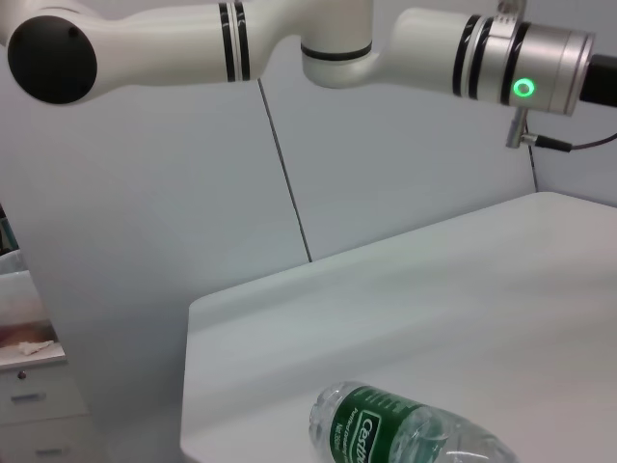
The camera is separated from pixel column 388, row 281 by 766mm.
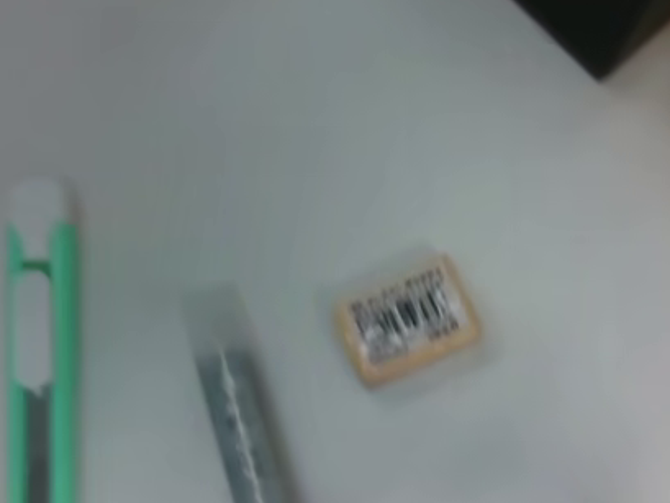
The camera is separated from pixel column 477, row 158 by 254mm.
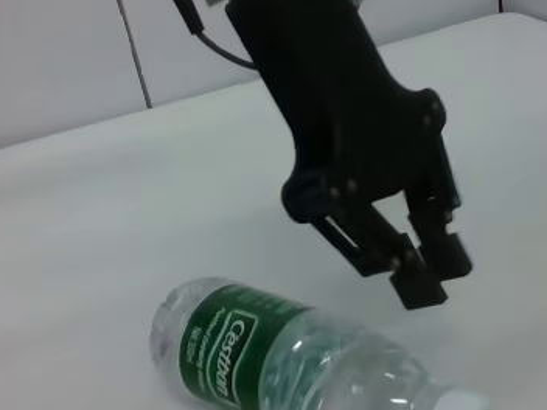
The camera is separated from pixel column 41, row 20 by 880mm.
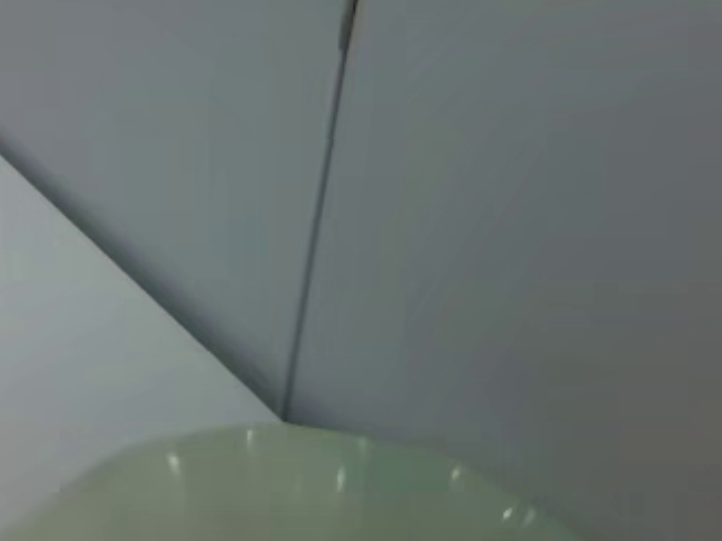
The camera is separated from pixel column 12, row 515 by 509mm.
